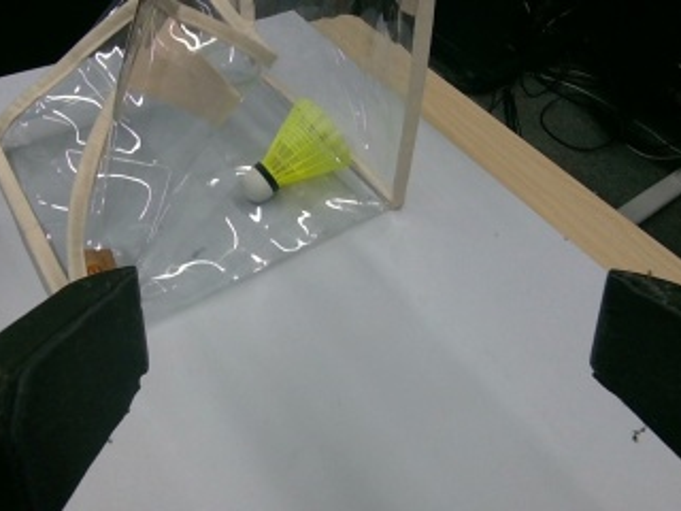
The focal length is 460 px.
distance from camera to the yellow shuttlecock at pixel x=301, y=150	36.5 centimetres
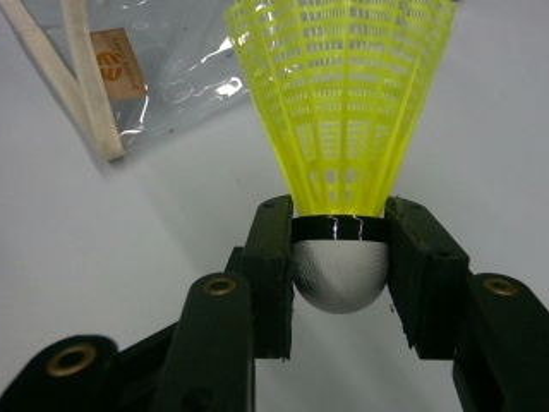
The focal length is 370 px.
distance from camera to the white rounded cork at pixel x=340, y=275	8.0 centimetres
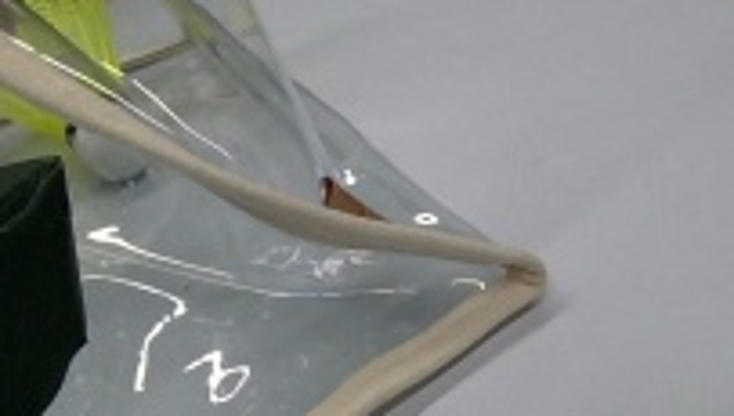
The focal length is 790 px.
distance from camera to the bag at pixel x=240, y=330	21.2 centimetres
